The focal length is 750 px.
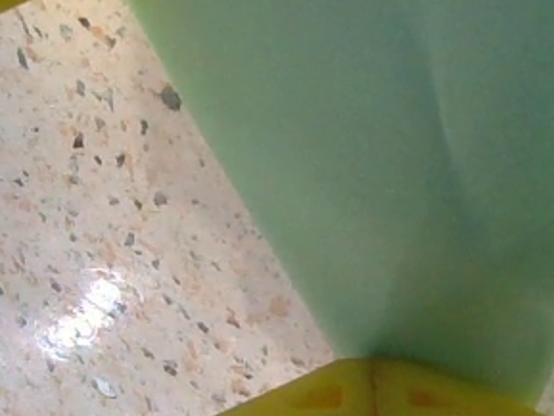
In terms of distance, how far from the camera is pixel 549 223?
71 millimetres

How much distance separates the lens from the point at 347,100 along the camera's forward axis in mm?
79

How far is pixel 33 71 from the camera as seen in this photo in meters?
0.115

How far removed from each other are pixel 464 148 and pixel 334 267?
0.083 ft

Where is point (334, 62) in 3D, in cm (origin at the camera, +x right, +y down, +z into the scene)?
(0.6, -1.5, 7.8)

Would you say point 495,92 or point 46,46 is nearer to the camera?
point 495,92

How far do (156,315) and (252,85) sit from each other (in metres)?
0.048

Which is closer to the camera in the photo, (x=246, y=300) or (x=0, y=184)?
(x=246, y=300)

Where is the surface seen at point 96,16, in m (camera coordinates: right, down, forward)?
(-0.024, -0.026, 0.101)

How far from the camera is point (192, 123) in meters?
0.098

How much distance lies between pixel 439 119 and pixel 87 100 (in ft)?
0.189

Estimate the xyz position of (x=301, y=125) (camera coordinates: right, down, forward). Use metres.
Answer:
(0.003, -0.009, 0.085)

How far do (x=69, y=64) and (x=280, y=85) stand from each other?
40 millimetres

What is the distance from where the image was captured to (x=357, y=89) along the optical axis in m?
0.077

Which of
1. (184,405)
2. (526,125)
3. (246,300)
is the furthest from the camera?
(184,405)

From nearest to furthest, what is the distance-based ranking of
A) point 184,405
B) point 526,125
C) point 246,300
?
point 526,125 < point 246,300 < point 184,405

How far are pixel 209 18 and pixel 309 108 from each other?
16 mm

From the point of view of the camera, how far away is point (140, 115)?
0.341 feet

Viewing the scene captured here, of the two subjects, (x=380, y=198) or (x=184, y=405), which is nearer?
(x=380, y=198)

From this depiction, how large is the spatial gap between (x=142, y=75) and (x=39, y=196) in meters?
0.038

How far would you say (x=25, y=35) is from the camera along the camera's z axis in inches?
4.45

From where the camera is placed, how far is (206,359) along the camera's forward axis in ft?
0.385

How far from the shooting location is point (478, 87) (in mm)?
68
